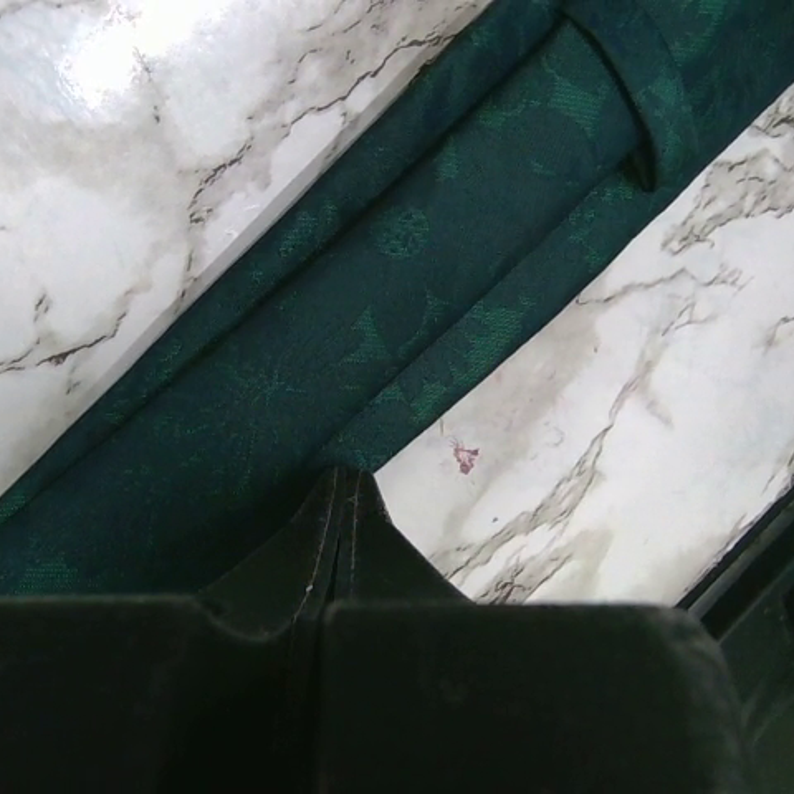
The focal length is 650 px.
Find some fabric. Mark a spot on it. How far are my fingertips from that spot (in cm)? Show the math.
Where the fingertips would meet: pixel (347, 486), depth ≈ 14.9 cm
Fabric: pixel (556, 128), depth ≈ 13.6 cm
Forward = object depth - fingertip depth = 13.6 - 14.9 = -1.3 cm
Right of the fingertips ≈ 4.5 cm
Down from the fingertips ≈ -7.7 cm
Total distance = √(forward² + right² + down²) = √((-1.3)² + 4.5² + (-7.7)²) = 9.0 cm
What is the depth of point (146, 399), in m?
0.129
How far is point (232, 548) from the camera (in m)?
0.143
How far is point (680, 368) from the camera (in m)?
0.192
